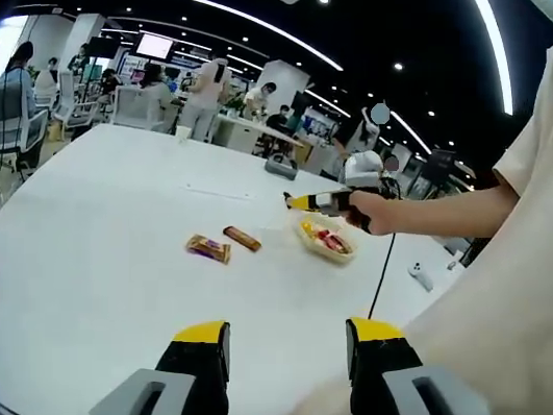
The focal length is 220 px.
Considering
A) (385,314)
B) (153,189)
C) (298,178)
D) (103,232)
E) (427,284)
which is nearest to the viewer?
(103,232)

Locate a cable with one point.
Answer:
[382,274]

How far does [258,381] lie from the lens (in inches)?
8.48

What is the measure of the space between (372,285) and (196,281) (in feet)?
1.47

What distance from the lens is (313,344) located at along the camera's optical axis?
11.82 inches

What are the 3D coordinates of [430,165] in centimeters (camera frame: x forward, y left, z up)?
(186.8, -158.8, 46.3)

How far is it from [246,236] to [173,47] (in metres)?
2.96

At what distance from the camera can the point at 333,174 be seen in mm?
1814

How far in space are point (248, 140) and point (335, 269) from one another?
8.928 ft

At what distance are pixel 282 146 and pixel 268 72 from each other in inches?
101.06

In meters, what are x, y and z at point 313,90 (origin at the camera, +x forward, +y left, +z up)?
(5.340, -0.978, 3.177)

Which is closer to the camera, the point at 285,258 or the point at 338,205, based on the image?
the point at 338,205

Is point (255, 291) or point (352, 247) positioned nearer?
point (255, 291)

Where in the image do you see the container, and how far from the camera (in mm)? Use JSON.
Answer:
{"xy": [343, 257], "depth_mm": 549}

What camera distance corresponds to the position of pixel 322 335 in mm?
324

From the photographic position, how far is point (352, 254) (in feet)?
1.95

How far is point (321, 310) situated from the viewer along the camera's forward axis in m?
0.38

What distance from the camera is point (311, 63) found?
4.74 metres

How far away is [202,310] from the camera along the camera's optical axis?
0.28m
